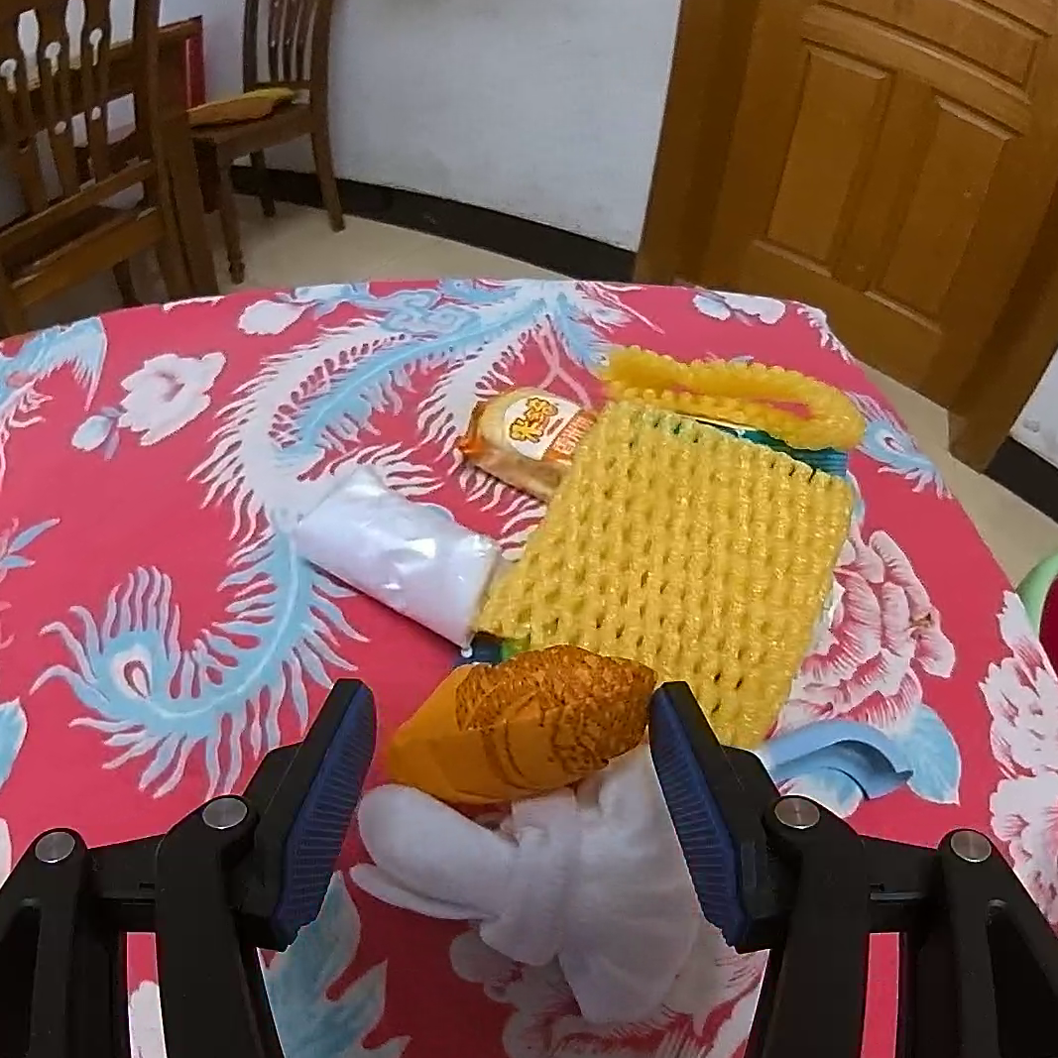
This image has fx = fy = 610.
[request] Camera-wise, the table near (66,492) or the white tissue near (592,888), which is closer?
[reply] The white tissue
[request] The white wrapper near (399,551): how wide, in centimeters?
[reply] Approximately 3.3 cm
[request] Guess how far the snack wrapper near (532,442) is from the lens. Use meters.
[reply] Approximately 0.224 m
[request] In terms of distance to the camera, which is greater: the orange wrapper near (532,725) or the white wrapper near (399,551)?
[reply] The white wrapper
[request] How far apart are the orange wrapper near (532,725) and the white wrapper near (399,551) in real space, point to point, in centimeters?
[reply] Approximately 8.1 cm
